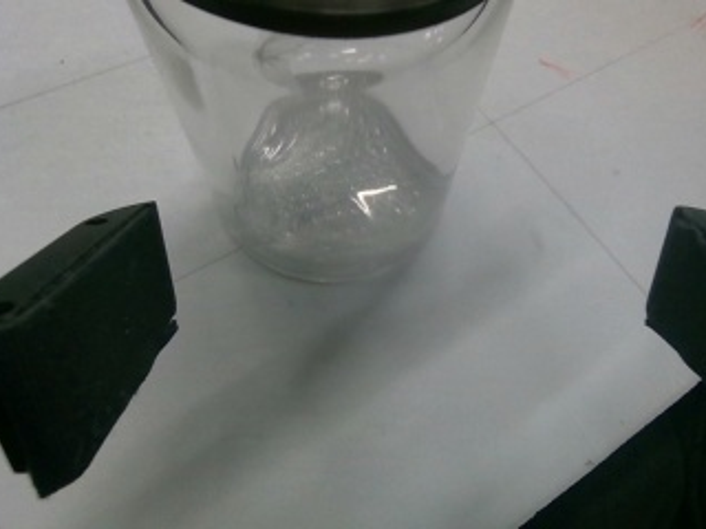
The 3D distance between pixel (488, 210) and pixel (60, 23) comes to 18.0 cm.
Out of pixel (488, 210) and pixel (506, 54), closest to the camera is pixel (488, 210).
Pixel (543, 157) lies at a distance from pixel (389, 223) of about 6.3 cm.
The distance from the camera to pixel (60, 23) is 19.3 cm.
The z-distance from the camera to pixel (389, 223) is 15.4 cm.
